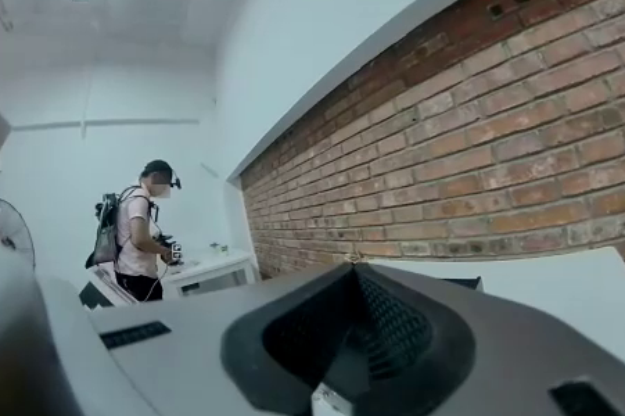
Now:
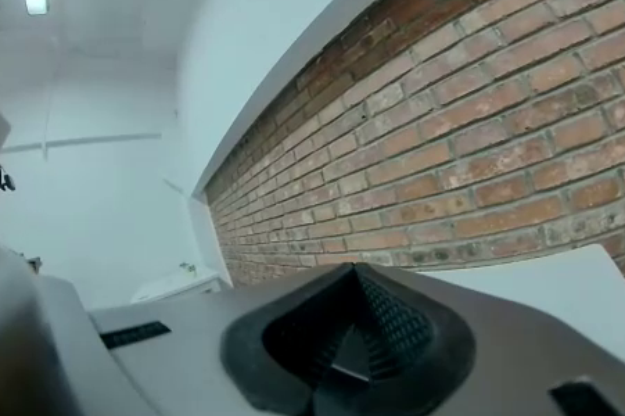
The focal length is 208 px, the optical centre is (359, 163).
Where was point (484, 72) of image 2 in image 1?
[526, 90]
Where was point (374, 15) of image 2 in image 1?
[429, 29]
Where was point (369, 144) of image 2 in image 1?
[417, 145]
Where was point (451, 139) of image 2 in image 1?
[493, 146]
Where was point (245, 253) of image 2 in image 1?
[279, 237]
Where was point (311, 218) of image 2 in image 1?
[353, 208]
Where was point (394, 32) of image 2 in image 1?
[447, 46]
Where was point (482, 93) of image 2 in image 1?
[523, 108]
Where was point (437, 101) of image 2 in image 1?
[483, 112]
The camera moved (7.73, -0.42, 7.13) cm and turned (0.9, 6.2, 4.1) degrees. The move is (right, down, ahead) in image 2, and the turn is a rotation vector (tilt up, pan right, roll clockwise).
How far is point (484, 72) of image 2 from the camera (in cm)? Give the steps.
Same point in image 1: (526, 90)
Lens distortion: too large to triangulate
Estimated depth ≈ 36.7 cm
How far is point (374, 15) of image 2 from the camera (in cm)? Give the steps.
Same point in image 1: (429, 29)
Lens distortion: too large to triangulate
Estimated depth ≈ 49.9 cm
